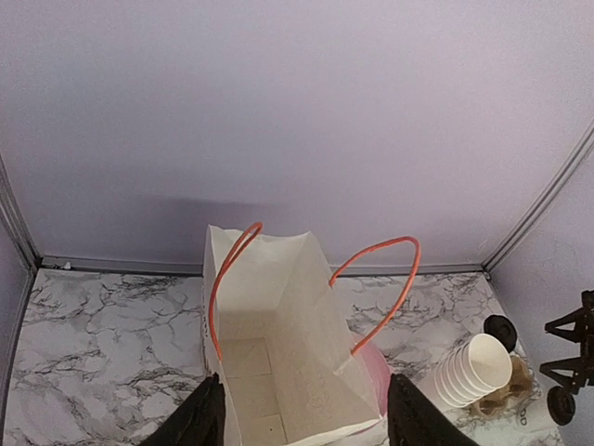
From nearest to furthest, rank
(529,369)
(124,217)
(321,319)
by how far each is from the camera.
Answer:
(321,319) → (124,217) → (529,369)

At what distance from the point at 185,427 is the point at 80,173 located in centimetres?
48.8

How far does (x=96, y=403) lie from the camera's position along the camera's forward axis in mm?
351

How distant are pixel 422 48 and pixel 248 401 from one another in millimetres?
586

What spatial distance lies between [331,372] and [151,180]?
37.7cm

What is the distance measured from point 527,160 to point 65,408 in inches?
39.37

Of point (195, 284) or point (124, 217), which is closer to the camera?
point (124, 217)

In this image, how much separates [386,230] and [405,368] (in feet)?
0.934

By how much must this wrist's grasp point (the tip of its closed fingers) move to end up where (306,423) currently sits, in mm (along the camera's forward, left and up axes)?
(246, -4, -187)

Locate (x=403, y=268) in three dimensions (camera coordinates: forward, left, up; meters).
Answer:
(0.740, -0.246, -0.095)

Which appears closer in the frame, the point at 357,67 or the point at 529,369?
the point at 357,67

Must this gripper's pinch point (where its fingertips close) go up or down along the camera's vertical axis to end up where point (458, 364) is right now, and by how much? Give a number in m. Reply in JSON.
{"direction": "down", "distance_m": 0.137}

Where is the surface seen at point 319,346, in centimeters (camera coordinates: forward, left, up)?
(31.1, -1.7, -12.1)

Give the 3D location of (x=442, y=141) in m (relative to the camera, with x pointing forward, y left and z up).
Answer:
(0.503, -0.246, 0.154)

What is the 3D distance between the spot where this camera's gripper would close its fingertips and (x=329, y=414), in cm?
24.0

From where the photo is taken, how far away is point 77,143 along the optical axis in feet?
1.212

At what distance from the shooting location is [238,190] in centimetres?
49.8

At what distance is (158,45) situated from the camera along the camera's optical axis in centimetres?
31.2

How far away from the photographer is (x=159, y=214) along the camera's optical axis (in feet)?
1.623

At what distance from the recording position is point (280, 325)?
0.428 metres

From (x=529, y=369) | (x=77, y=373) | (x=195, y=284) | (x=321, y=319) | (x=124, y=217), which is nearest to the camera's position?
(x=321, y=319)

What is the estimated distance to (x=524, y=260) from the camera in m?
0.746

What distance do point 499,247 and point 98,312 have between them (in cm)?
101.1

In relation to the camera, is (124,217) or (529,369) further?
(529,369)

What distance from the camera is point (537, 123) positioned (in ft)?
1.650

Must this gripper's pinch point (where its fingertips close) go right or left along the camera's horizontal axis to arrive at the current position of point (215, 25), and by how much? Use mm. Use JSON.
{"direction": "left", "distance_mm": 106}

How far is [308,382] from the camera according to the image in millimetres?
335
